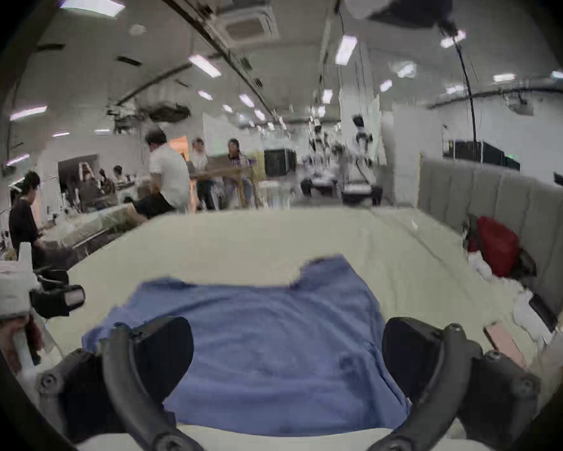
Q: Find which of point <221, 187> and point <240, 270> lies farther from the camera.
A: Point <221, 187>.
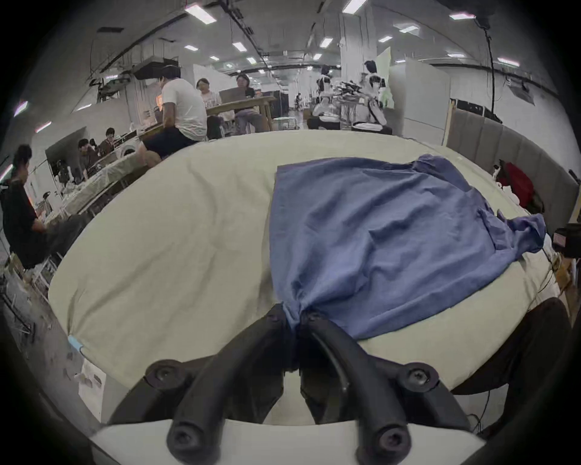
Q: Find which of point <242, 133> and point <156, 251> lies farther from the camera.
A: Point <242, 133>.
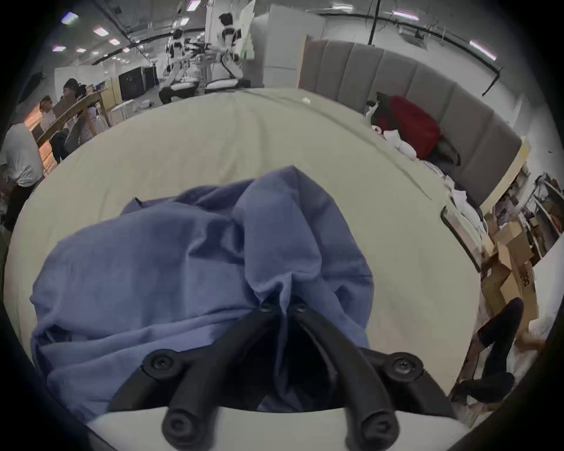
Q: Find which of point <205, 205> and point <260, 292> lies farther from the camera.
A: Point <205, 205>.
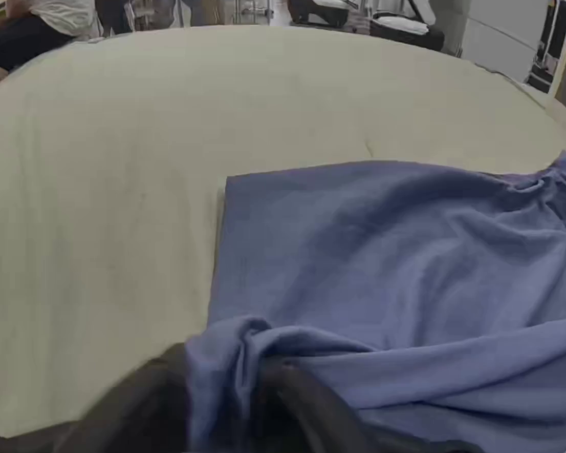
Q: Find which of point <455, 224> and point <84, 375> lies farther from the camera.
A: Point <455, 224>.
